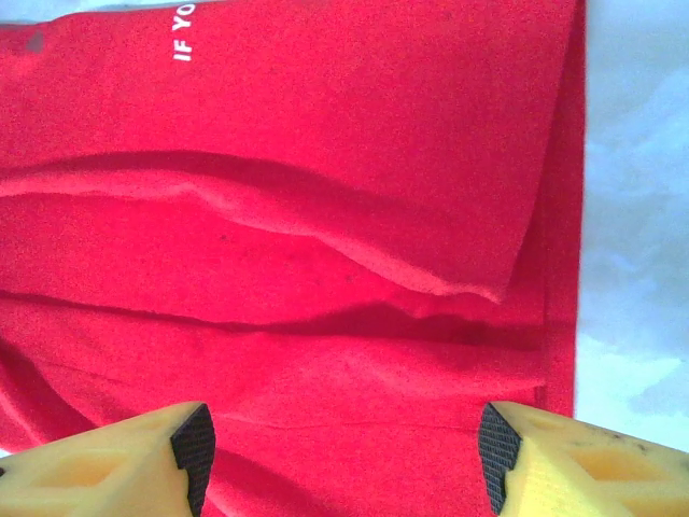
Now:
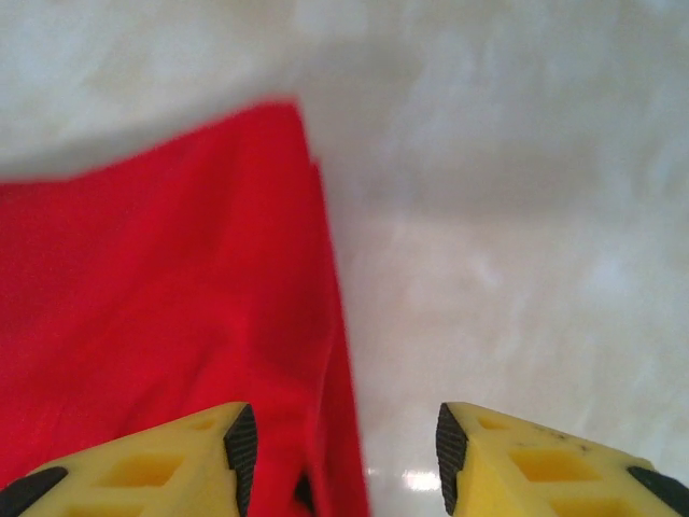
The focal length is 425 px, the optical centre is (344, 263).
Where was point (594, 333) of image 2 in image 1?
out of view
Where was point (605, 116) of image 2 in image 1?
out of view
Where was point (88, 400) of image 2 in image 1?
[450, 202]
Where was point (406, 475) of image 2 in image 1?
out of view
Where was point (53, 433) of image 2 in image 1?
[409, 234]
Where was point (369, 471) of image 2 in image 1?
out of view
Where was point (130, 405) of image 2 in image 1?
[497, 212]
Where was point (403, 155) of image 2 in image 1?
out of view
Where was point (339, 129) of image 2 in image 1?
out of view
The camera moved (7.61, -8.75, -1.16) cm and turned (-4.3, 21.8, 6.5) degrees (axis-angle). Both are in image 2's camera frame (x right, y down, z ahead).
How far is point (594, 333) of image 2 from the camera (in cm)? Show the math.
Same point in image 1: out of view, so can't triangulate
Depth by eye ≈ 17.2 cm
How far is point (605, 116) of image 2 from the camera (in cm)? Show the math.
Same point in image 1: out of view, so can't triangulate
Depth by eye ≈ 16.4 cm
